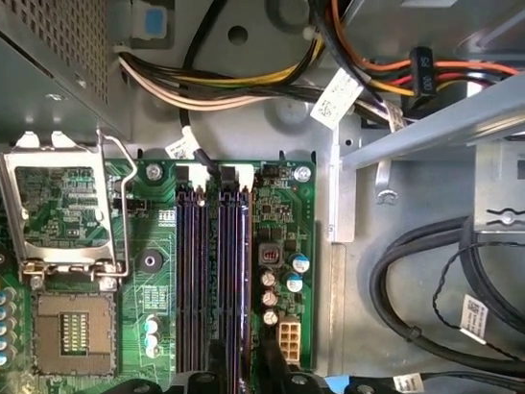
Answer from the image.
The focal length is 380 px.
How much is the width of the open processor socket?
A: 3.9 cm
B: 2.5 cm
A
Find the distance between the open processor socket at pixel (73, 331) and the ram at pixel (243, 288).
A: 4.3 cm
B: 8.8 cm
B
